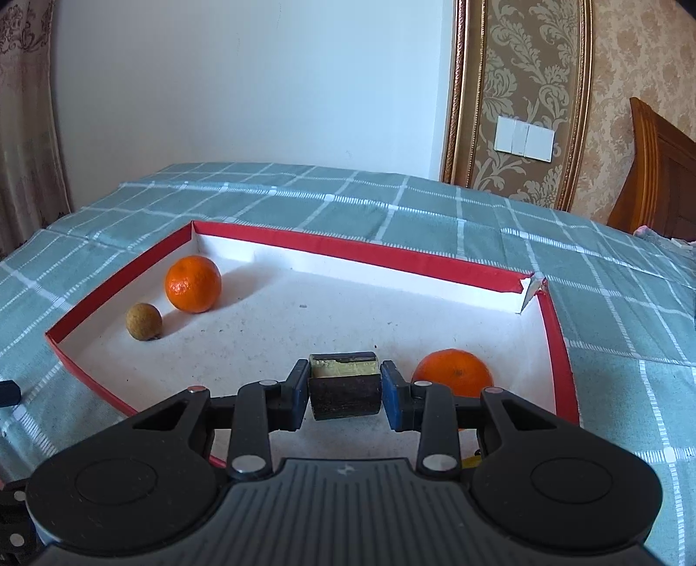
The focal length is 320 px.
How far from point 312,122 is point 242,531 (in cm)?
85.7

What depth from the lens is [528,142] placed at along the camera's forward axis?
2.188 feet

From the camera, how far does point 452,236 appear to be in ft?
1.189

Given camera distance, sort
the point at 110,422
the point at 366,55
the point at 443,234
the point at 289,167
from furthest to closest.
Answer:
1. the point at 366,55
2. the point at 289,167
3. the point at 443,234
4. the point at 110,422

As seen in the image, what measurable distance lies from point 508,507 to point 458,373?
113 millimetres

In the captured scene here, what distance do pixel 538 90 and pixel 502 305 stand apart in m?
0.711

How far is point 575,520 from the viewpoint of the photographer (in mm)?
33

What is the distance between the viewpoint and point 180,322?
0.220 m

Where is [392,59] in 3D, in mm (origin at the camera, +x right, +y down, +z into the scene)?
(117, -569, 654)

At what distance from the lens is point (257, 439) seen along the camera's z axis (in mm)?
65

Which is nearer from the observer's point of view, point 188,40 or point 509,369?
point 509,369

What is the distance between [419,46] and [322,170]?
45.0cm

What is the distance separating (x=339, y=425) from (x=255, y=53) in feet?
2.820

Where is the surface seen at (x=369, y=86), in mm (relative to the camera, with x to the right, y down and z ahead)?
(63, -507, 697)

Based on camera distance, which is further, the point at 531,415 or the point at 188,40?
the point at 188,40

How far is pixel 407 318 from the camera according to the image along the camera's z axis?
23.4cm

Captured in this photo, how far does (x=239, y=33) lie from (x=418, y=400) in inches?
35.95

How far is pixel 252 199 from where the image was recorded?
441 millimetres

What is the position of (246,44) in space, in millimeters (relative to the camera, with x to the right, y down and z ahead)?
(-252, -629, 632)

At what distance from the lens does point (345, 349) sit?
8.18 inches

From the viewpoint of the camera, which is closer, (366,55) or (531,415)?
(531,415)

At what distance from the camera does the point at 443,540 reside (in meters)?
0.037

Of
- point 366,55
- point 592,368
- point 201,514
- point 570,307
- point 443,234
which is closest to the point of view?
point 201,514
